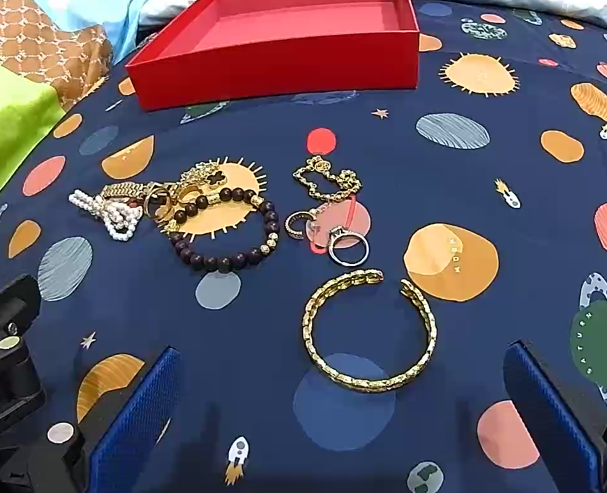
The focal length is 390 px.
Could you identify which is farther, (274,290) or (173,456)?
(274,290)

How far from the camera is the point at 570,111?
0.248 m

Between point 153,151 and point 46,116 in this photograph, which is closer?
point 153,151

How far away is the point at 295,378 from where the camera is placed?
16.5 cm

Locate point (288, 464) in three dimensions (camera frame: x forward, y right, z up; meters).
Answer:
(0.143, -0.008, -0.088)

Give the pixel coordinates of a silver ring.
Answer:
(348, 246)

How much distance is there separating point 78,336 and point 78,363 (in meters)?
0.017

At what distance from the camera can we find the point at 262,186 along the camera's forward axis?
243 mm

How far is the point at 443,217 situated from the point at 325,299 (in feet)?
0.257

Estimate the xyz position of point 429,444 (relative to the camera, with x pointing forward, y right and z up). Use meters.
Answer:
(0.138, 0.048, -0.080)

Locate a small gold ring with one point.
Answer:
[296, 224]

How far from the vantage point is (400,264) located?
19.2cm

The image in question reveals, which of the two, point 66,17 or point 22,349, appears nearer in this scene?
point 22,349

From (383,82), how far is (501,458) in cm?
26.1

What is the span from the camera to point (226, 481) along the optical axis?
0.141m

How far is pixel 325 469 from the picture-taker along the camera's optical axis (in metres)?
0.139

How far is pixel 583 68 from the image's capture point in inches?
11.53

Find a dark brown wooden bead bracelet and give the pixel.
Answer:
(229, 230)

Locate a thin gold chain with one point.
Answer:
(328, 182)

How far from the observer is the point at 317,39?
25.7cm

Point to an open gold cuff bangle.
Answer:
(369, 330)

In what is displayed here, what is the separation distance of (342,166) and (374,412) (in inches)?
5.83

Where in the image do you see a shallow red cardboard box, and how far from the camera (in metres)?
[280,64], 0.278 metres
